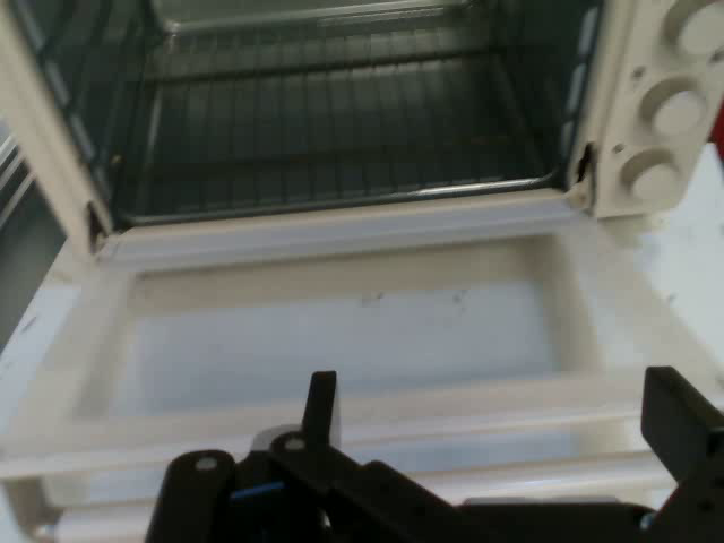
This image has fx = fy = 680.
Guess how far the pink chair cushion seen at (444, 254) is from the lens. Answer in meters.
no pink chair cushion in this image

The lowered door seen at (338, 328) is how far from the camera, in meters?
0.537

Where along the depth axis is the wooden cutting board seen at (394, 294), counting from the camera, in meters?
not in the image

